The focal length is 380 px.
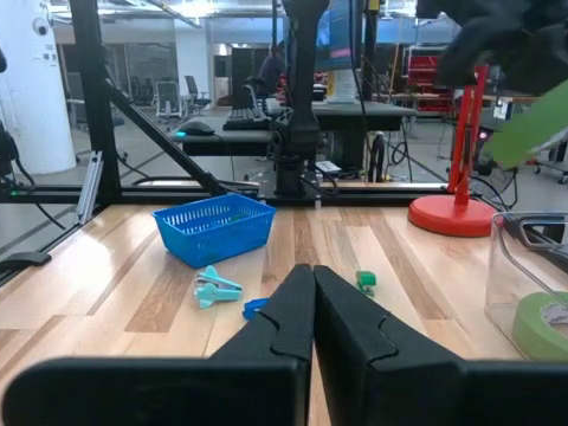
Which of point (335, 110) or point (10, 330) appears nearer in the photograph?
point (10, 330)

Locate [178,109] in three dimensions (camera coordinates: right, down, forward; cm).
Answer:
(-117.2, -114.4, 424.4)

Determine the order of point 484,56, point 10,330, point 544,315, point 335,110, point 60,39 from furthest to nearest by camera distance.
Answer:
point 60,39, point 335,110, point 10,330, point 544,315, point 484,56

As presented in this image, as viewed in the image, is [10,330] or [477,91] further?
[477,91]

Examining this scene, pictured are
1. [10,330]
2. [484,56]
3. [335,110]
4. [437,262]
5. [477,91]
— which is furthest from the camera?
[335,110]

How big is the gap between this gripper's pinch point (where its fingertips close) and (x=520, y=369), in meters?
0.075

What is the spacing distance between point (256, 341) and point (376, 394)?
0.020m

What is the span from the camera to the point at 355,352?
6.5cm

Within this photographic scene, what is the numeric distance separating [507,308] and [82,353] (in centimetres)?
41.4

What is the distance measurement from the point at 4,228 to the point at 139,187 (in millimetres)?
2592

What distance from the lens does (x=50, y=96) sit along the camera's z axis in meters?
3.367

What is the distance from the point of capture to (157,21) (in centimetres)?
403.7

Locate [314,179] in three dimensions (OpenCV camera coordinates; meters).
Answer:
(0.062, -0.070, 0.802)

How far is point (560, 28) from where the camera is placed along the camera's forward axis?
1.022 feet

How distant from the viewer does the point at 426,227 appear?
64.6 cm

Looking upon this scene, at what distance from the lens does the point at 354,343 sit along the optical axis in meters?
0.066

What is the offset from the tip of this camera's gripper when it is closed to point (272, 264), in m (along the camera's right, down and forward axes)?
(-0.025, 0.051, 0.419)

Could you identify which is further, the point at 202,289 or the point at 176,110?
the point at 176,110

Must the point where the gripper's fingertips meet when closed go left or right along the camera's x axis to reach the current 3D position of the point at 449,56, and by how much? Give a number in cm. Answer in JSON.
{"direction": "right", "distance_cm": 12.8}

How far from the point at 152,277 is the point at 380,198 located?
0.467 metres

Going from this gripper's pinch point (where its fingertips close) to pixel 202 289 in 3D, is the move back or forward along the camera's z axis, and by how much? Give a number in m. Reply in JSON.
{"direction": "forward", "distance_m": 0.314}

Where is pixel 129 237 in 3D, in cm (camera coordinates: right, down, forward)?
(-24.6, 3.9, 60.7)

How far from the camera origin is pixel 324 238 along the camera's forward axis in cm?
61.3

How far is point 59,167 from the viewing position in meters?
3.544

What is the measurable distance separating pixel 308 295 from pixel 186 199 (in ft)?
2.325

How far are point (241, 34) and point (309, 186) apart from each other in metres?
3.833

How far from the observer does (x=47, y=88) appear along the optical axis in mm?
3347
